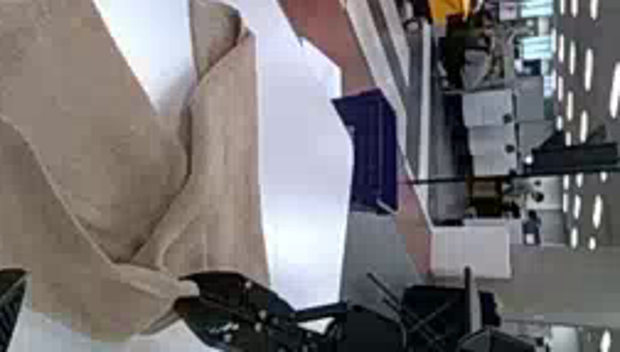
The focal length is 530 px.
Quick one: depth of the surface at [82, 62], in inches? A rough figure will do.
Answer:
15 inches
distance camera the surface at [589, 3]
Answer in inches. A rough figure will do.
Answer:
302 inches
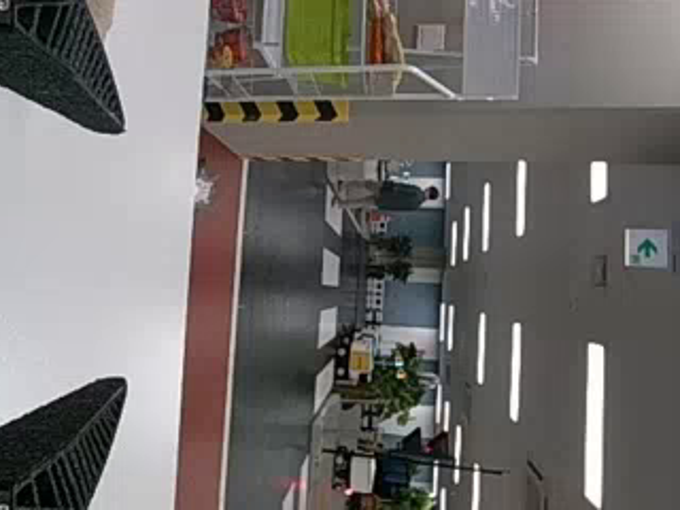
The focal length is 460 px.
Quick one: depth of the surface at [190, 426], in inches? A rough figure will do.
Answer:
97 inches
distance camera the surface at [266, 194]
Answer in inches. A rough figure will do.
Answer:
147 inches
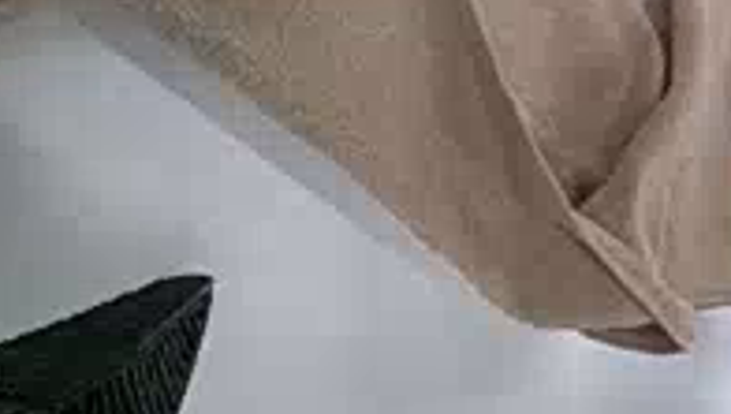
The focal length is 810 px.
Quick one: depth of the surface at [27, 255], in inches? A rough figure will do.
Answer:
9 inches
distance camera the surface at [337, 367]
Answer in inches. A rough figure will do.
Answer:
12 inches
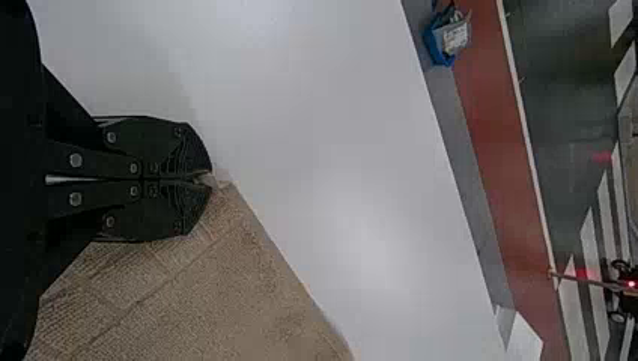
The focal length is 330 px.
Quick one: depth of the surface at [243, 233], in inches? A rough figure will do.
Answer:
9 inches
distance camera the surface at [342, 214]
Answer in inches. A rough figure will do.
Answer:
11 inches
